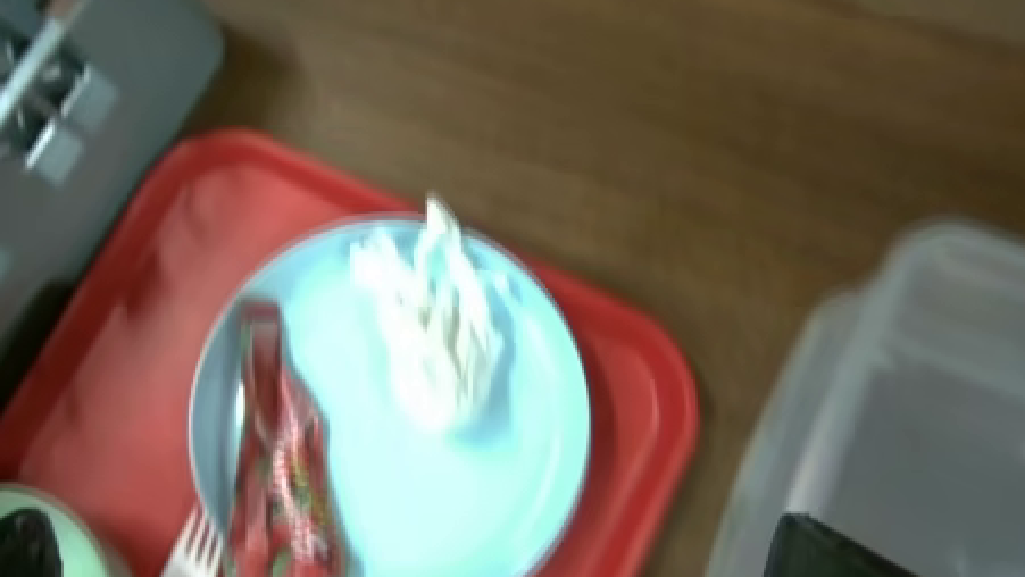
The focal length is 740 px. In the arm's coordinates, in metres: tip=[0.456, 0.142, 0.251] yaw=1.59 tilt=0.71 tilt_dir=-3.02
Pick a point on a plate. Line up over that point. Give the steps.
Plate: at (455, 503)
Where the gripper would land: (461, 503)
Gap right in the picture ≈ -0.003 m
Gap up in the picture ≈ 0.000 m
Picture right, in the arm's axes = (cos(yaw), sin(yaw)) = (cos(1.59), sin(1.59)) = (-0.019, 1.000)
Picture up, in the arm's axes = (-sin(yaw), cos(yaw)) = (-1.000, -0.019)
Move = gap right · picture right + gap up · picture up = -0.003 · (-0.019, 1.000) + 0.000 · (-1.000, -0.019) = (0.000, -0.003) m
Goal = tip + move = (0.456, 0.142) + (0.000, -0.003) = (0.456, 0.139) m
Distance to move = √(0.000² + (-0.003)²) = 0.003 m
Lined up before the move (within 0.02 m)? 0.003 < 0.02, so yes
